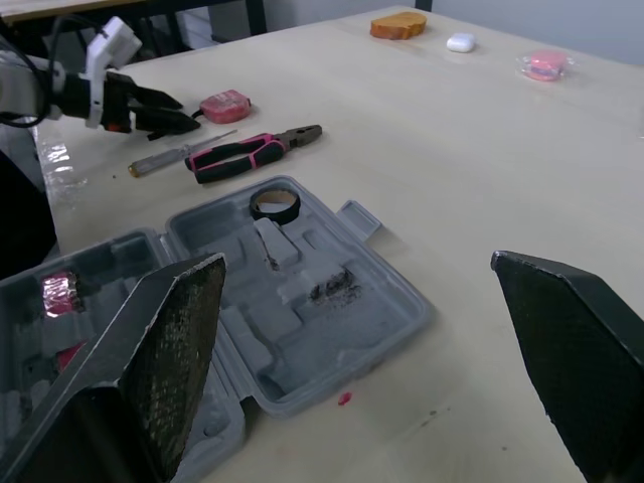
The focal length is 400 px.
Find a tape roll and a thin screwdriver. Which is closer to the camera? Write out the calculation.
Tape roll: pixel (269, 201), depth ≈ 35.5 cm
Thin screwdriver: pixel (146, 165), depth ≈ 41.8 cm
Compare the depths: 35.5 < 41.8
Closer to the camera: tape roll
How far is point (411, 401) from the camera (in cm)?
21.9
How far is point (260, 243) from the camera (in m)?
0.32
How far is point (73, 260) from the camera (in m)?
0.29
